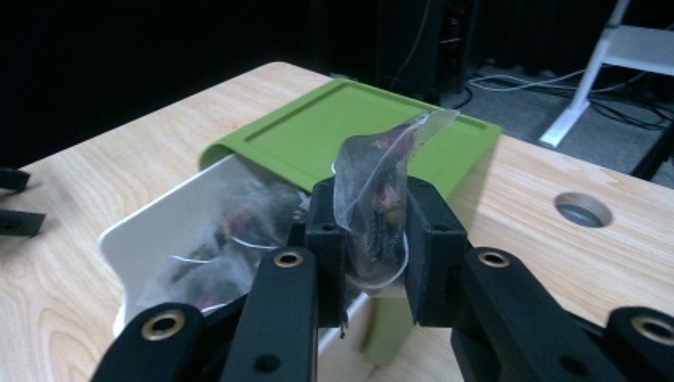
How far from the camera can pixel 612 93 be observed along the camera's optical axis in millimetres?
1638

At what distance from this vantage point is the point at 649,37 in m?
1.435

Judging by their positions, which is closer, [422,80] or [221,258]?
[221,258]

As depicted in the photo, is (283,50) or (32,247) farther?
(283,50)

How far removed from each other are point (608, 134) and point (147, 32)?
169.9 cm

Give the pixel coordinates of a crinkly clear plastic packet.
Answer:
[377, 198]

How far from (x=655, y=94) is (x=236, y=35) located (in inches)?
72.76

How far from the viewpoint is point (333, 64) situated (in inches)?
63.19

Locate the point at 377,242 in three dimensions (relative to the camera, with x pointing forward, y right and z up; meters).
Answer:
(0.091, 0.011, -0.014)

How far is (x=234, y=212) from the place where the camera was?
0.673 feet

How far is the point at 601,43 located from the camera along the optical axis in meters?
1.330

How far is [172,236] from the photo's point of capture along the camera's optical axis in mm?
216

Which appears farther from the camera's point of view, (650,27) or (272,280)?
(650,27)

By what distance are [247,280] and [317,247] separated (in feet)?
0.423

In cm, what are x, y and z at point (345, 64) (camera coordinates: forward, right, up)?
(158.4, 4.3, 57.8)

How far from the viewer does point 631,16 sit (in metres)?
1.549

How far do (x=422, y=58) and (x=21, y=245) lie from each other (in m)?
1.441

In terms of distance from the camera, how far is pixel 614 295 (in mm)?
266
